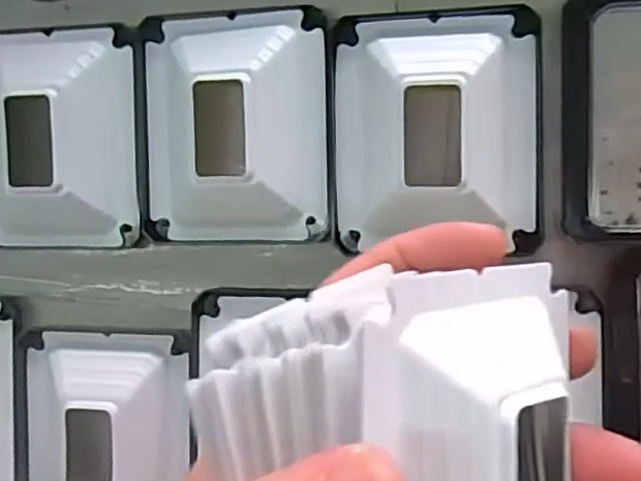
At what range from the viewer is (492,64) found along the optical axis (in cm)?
21.2

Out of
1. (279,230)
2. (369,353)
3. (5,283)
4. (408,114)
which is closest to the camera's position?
(369,353)

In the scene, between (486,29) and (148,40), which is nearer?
(486,29)

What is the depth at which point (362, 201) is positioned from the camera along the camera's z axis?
0.741 ft

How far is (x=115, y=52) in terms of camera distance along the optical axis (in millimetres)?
241

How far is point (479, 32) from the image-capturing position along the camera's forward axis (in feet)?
0.712

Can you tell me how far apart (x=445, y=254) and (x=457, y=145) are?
0.058m

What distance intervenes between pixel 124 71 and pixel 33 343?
106 mm

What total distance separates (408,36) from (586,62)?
2.25 inches

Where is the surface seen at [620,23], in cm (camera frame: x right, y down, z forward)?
(9.4, -6.8, 20.9)

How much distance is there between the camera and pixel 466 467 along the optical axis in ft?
0.389

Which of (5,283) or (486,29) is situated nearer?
(486,29)

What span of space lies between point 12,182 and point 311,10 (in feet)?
0.397

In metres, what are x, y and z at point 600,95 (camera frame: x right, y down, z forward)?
(0.089, -0.046, 0.212)

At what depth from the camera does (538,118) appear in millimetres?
215

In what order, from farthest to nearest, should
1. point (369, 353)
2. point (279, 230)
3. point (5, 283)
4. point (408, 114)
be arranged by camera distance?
point (5, 283), point (279, 230), point (408, 114), point (369, 353)

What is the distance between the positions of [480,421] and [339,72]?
0.142 m

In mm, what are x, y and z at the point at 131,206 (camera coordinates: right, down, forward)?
(-67, -12, 243)

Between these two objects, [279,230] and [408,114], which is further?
[279,230]

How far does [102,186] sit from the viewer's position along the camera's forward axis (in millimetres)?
239

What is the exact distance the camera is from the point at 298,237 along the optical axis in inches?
9.13

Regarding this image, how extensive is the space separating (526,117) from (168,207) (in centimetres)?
12.7

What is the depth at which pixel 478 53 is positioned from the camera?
21.2 centimetres
